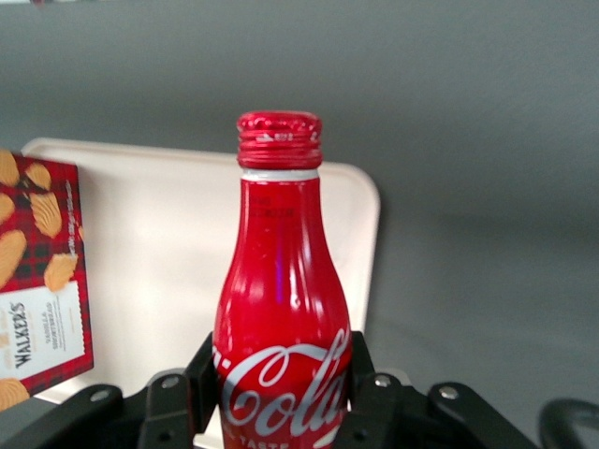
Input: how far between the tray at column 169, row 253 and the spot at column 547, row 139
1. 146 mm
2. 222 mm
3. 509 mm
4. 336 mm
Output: 4
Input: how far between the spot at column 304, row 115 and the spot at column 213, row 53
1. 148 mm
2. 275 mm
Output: 2
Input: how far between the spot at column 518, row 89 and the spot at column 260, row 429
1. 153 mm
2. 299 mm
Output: 2
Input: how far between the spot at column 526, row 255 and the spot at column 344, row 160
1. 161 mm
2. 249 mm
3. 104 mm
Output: 1
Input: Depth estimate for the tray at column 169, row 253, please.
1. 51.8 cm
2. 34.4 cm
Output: 2
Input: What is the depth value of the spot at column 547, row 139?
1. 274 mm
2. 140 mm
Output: 1
